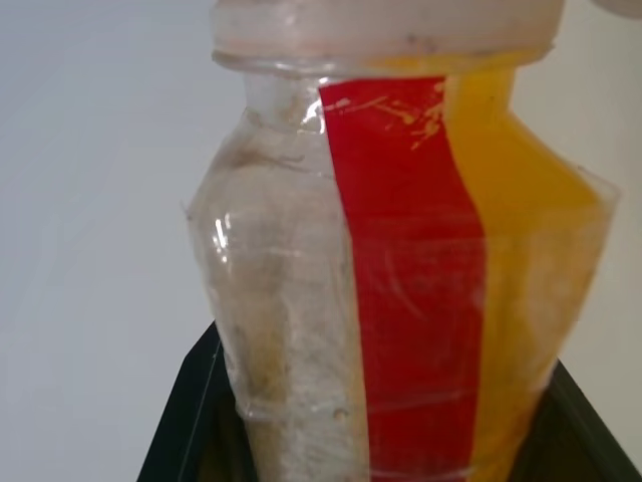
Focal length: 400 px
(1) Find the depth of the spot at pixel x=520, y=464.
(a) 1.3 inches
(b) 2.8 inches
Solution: (b)
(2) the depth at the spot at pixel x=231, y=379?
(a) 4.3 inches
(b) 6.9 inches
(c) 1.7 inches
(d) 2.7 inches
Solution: (d)
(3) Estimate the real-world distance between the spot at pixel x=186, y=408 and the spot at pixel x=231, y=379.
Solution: 0.4 inches
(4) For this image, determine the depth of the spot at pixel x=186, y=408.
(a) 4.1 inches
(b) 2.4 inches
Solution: (b)
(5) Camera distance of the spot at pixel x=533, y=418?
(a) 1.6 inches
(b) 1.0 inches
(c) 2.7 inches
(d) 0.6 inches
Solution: (c)
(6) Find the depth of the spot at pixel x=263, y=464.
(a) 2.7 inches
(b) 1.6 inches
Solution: (a)
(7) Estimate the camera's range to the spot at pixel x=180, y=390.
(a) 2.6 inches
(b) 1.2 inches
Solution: (a)
